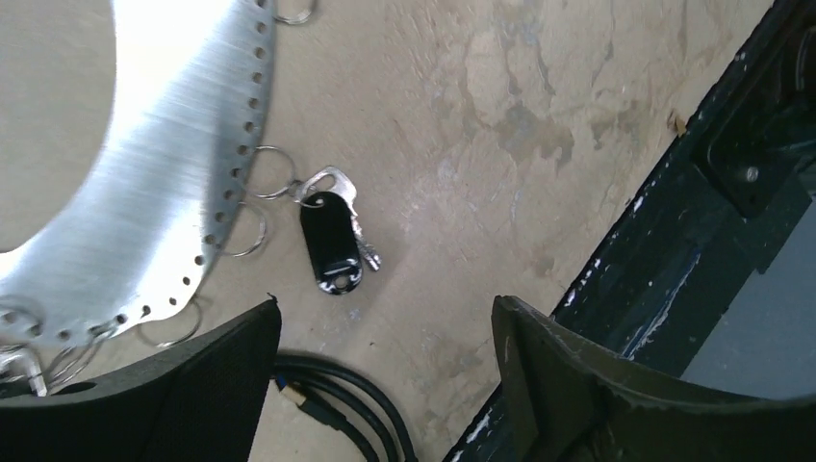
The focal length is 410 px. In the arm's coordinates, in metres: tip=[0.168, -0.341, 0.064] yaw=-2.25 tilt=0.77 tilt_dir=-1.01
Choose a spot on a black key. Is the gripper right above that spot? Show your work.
Black key: at (324, 220)
Where the gripper would land: (365, 274)
Gap right in the picture ~ -0.020 m
Gap up in the picture ~ 0.026 m
Picture right, in the arm's axes = (cos(yaw), sin(yaw)) = (cos(-2.25), sin(-2.25)) = (-0.628, -0.778)
Picture up, in the arm's axes = (-sin(yaw), cos(yaw)) = (0.778, -0.628)
Move = gap right * picture right + gap up * picture up = -0.020 * (-0.628, -0.778) + 0.026 * (0.778, -0.628) = (0.033, -0.001) m
Goal = tip + move = (0.168, -0.341) + (0.033, -0.001) = (0.201, -0.342) m
Length of the move = sqrt(0.033**2 + (-0.001)**2) = 0.033 m
Lined up (within 0.02 m)? 0.033 >= 0.02, so no
